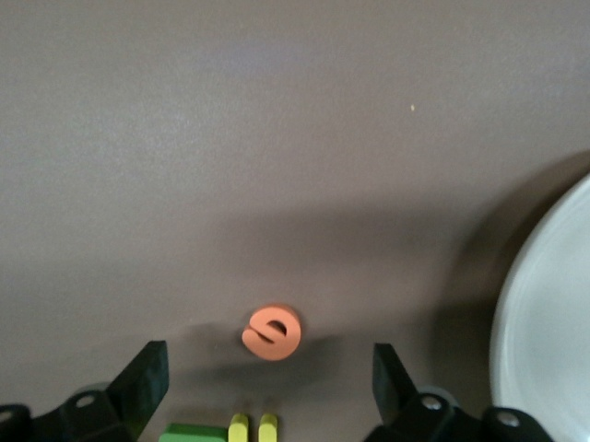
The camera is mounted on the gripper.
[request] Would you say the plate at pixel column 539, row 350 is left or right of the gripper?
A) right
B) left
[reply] A) right
